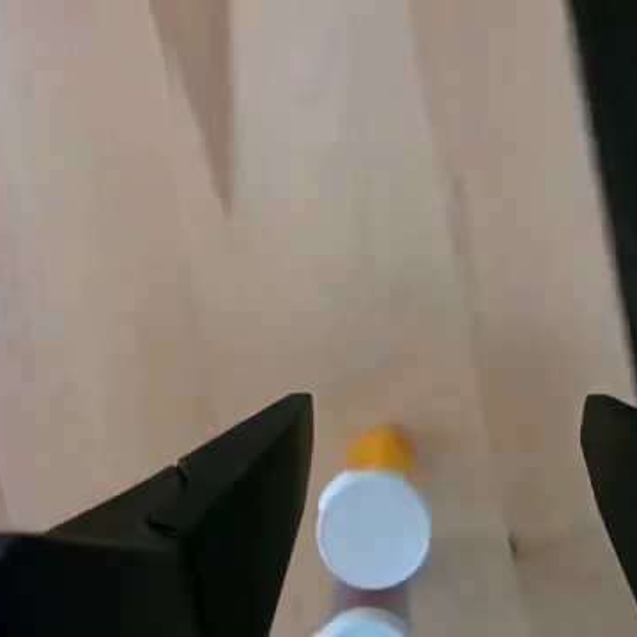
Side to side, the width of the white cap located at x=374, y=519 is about 2.7 centimetres.
